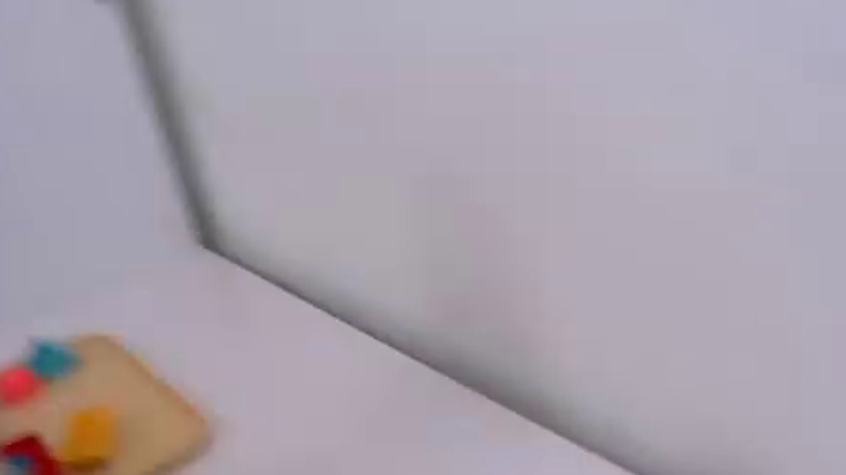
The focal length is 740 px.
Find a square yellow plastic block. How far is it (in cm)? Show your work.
Position in the image: (91, 445)
Endpoints: (68, 436), (115, 436)
Span in pixels = 115 − 68 = 47 px
True span ≈ 3.7 cm
Distance = focal length × true span / span in pixels = 740 × 3.7 / 47 = 58.3 cm
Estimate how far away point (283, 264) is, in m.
0.791
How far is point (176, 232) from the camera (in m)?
0.939
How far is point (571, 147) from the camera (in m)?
0.454
